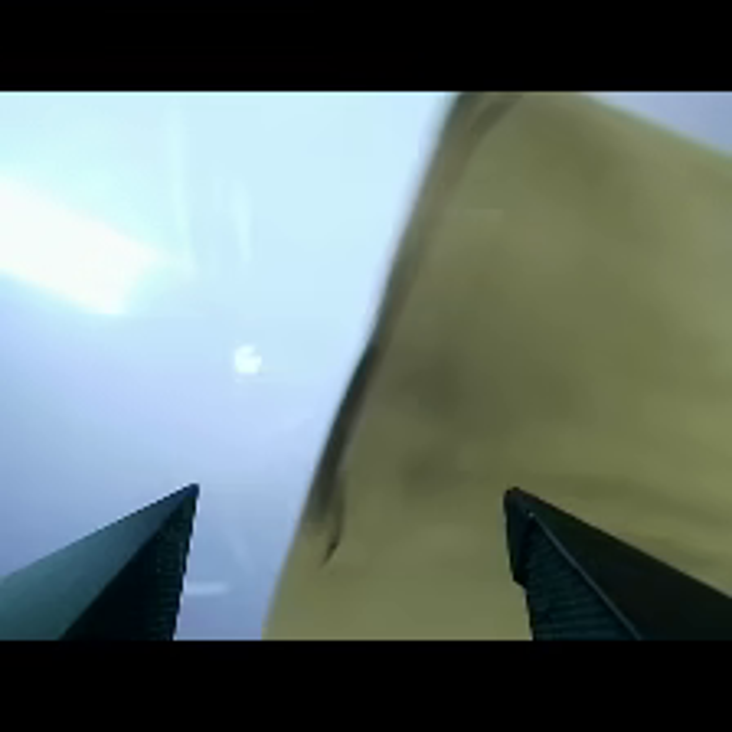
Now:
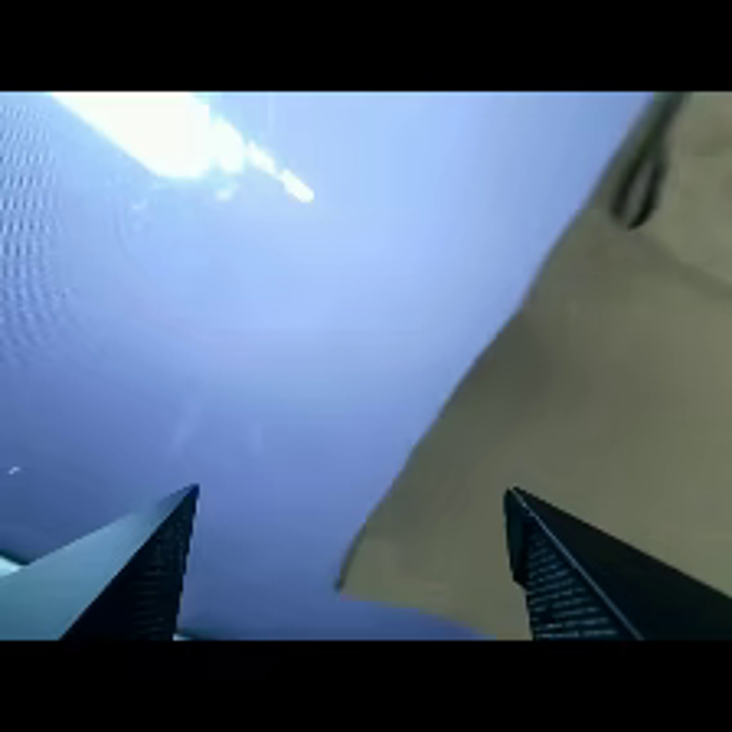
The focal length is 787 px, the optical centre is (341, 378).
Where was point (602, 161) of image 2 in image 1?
[308, 483]
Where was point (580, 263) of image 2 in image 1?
[319, 561]
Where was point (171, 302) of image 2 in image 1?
out of view
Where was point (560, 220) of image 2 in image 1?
[289, 534]
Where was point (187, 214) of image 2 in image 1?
out of view
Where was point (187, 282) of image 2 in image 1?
out of view
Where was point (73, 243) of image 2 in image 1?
out of view
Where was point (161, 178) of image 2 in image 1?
out of view
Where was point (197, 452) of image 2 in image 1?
out of view
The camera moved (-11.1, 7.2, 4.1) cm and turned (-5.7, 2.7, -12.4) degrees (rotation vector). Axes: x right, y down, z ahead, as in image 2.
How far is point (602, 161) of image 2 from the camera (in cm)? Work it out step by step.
Same point in image 1: (308, 483)
Lens distortion: small
With the camera's turn undone = (308, 483) rotated by (5.7, -2.7, 12.4) degrees = (258, 391)
Shift in x = 258 - 602 = -344 px
Pixels from centre = 258 - 341 = -83 px
Depth = (focal length * move right - pixels from centre * move ahead) / shift = (787 * (-11.1) - (-83) * 4.1) / (-344) = (-8735.7 - (-340.3)) / (-344) = -8395.4 / (-344) = 24.4 cm
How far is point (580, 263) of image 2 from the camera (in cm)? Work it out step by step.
Same point in image 1: (319, 561)
Lens distortion: small
With the camera's turn undone = (319, 561) rotated by (5.7, -2.7, 12.4) degrees = (253, 468)
Shift in x = 253 - 580 = -327 px
Pixels from centre = 253 - 341 = -88 px
Depth = (focal length * move right - pixels from centre * move ahead) / shift = (787 * (-11.1) - (-88) * 4.1) / (-327) = (-8735.7 - (-360.8)) / (-327) = -8374.9 / (-327) = 25.6 cm
